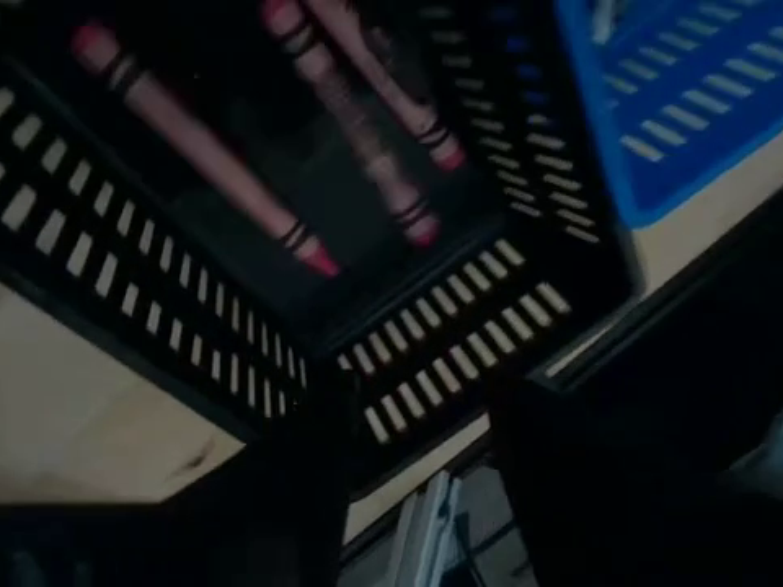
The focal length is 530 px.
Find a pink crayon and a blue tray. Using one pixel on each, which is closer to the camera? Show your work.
Pink crayon: pixel (103, 57), depth ≈ 12.1 cm
Blue tray: pixel (712, 70), depth ≈ 14.8 cm
Comparison: 12.1 < 14.8
Answer: pink crayon
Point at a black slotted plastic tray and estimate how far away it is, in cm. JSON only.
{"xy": [468, 320], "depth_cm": 17.5}
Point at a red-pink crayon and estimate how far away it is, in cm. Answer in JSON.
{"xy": [429, 127], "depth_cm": 15.7}
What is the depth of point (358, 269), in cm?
17.9
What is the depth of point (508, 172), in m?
0.162
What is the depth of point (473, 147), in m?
0.166
